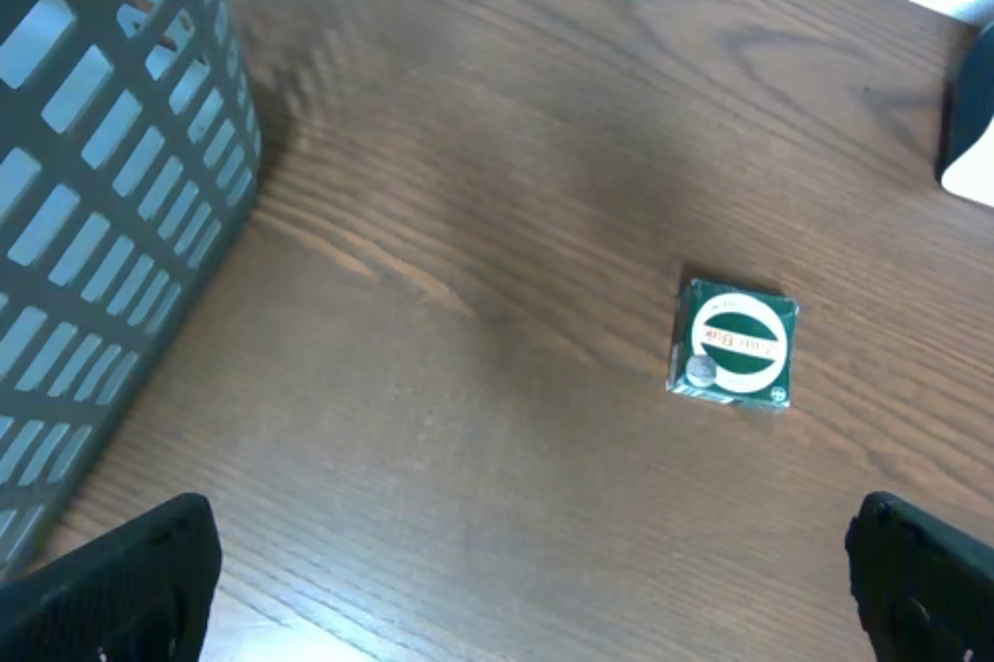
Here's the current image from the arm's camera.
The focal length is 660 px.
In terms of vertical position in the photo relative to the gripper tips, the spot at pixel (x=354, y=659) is further down.
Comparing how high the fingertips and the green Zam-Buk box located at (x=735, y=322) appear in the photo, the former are lower.
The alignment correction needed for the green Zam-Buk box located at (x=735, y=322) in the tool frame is 12 cm right and 10 cm down.
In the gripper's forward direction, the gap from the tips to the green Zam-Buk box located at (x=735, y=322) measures 25 cm.
